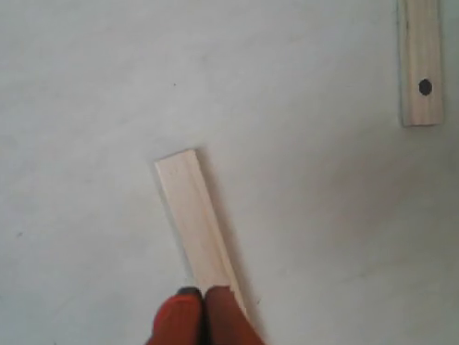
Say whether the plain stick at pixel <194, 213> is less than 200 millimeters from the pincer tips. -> Yes
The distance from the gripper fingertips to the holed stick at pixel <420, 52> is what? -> 168 millimeters
